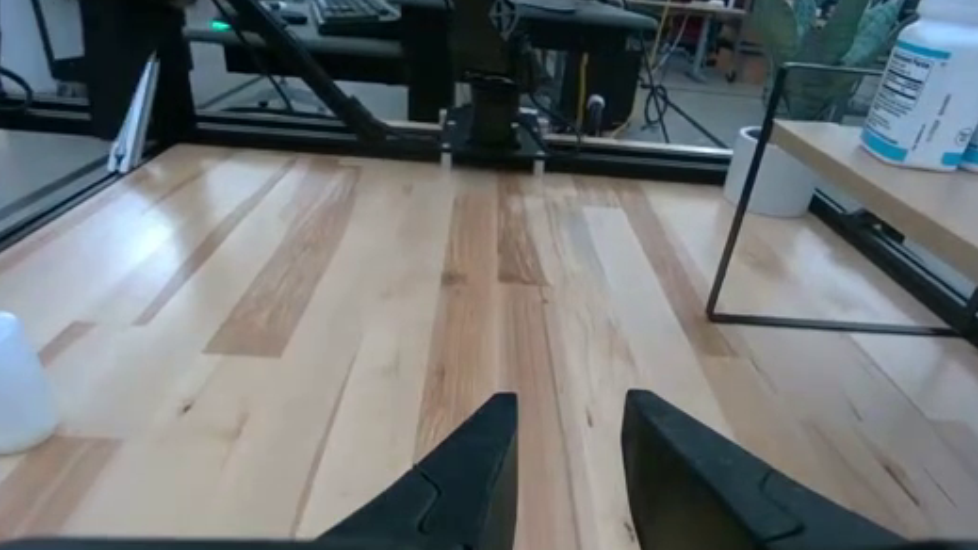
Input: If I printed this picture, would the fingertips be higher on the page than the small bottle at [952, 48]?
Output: No.
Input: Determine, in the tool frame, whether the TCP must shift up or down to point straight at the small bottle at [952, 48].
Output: Up.
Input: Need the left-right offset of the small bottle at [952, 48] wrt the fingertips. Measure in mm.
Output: 192 millimetres to the right.
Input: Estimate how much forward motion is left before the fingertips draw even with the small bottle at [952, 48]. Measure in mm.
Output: 210 millimetres.
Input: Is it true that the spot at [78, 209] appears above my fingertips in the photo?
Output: Yes.
